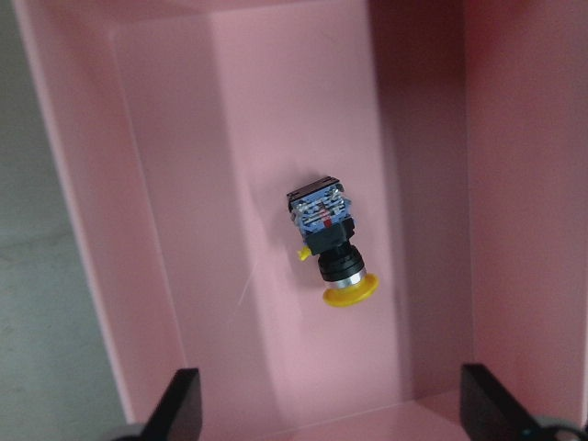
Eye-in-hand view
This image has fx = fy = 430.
> How much must you move, and which ways, to put your fingers on the button @ (330, 243)?
right by 0.8 centimetres, up by 3.4 centimetres and forward by 10.8 centimetres
